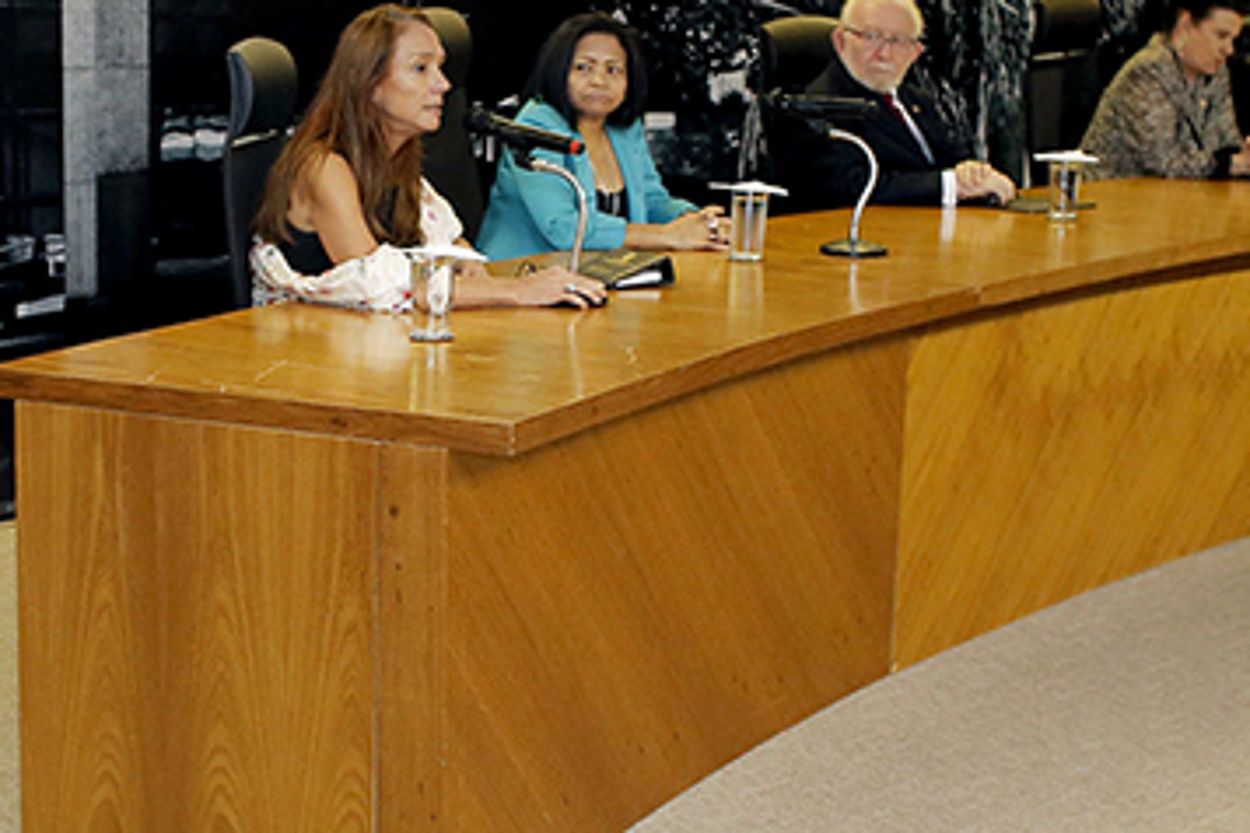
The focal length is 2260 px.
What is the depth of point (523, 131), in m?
3.887
